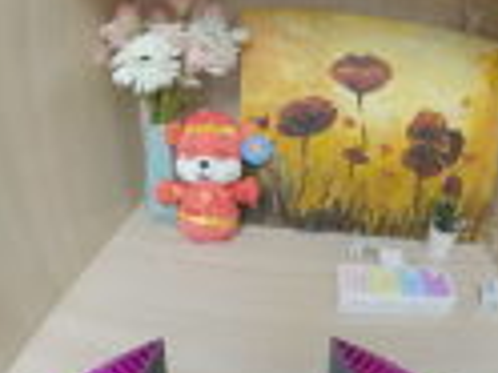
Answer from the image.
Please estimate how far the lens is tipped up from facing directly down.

64 deg

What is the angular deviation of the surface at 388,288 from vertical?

86 deg

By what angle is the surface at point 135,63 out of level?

35 deg

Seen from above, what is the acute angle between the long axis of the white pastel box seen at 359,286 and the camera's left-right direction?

5 deg

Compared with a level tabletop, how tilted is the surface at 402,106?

79 deg

